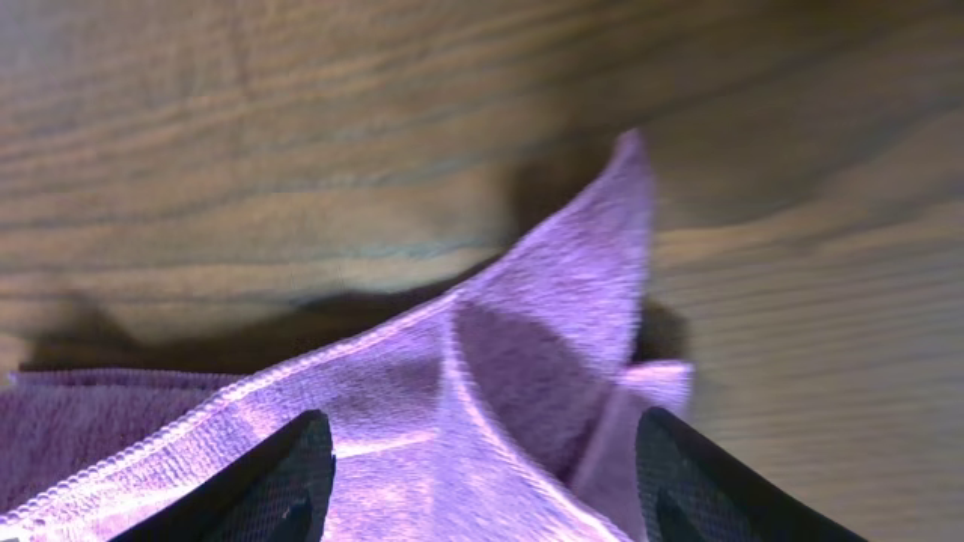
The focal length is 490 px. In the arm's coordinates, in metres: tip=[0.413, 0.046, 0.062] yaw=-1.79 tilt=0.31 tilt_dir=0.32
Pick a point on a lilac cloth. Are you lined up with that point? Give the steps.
Lilac cloth: at (503, 378)
Spot straight below the gripper: (502, 369)
Error right in the picture ≈ 0.001 m
Error up in the picture ≈ -0.003 m
Picture right, in the arm's axes = (cos(yaw), sin(yaw)) = (cos(-1.79), sin(-1.79)) = (-0.217, -0.976)
Picture up, in the arm's axes = (-sin(yaw), cos(yaw)) = (0.976, -0.217)
Move = error right × picture right + error up × picture up = 0.001 × (-0.217, -0.976) + (-0.003) × (0.976, -0.217) = (-0.003, 0.000) m
New position = tip + move = (0.413, 0.046) + (-0.003, 0.000) = (0.410, 0.046) m
Distance to move = √((-0.003)² + 0.000²) = 0.003 m
Lined up (within 0.02 m)? 0.003 < 0.02, so yes
